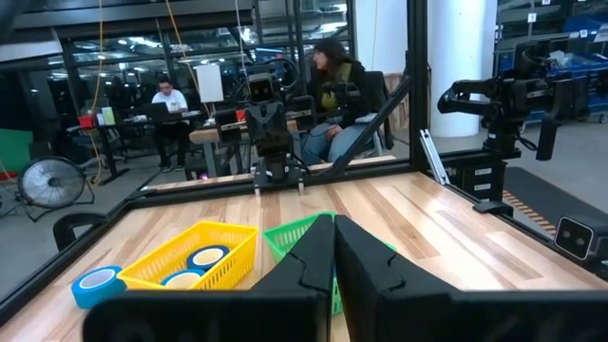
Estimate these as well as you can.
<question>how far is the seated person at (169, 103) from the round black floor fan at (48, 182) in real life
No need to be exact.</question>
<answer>1.5 m</answer>
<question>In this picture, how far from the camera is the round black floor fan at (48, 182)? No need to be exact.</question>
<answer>3.2 m</answer>
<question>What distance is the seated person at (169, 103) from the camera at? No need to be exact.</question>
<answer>3.6 m</answer>
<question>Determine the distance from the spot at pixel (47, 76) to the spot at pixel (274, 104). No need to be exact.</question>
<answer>4.9 m</answer>
